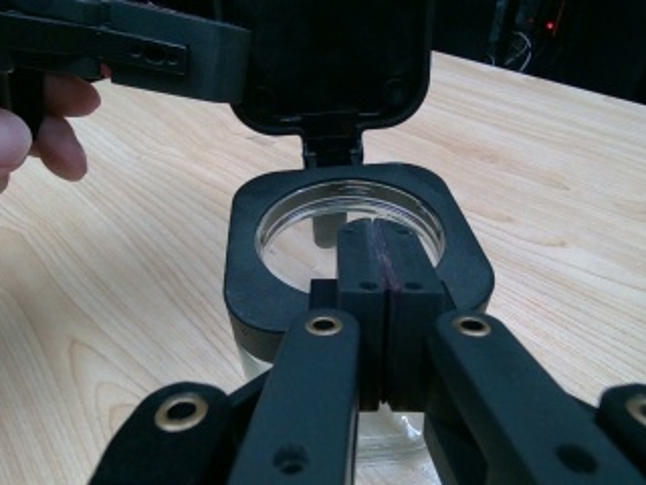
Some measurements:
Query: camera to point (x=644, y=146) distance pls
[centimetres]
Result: 32.4 centimeters.
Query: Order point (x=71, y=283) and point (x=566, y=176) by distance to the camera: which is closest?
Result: Point (x=71, y=283).
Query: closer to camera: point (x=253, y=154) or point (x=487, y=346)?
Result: Point (x=487, y=346).
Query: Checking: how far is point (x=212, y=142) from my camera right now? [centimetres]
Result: 35.2 centimeters.
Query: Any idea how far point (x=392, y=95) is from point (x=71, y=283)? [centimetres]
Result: 19.2 centimeters.
